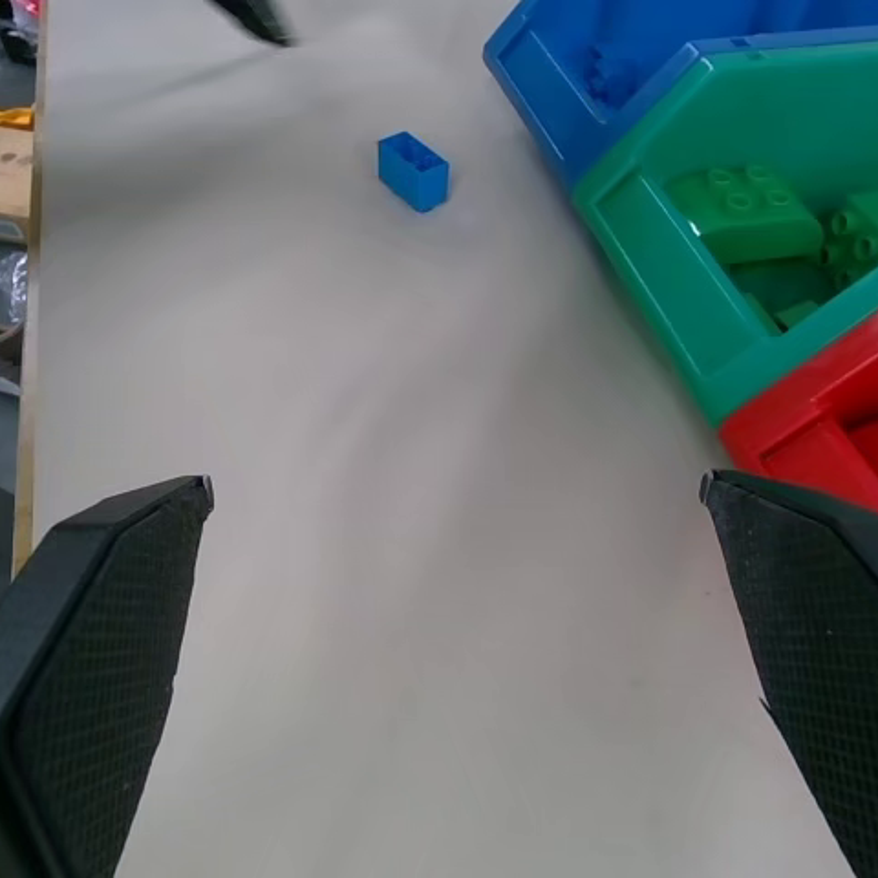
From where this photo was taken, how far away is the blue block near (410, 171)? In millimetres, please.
It's about 315 mm away.
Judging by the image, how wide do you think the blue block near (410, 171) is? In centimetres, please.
Approximately 2.4 cm.
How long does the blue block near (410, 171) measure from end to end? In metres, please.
It measures roughly 0.039 m.
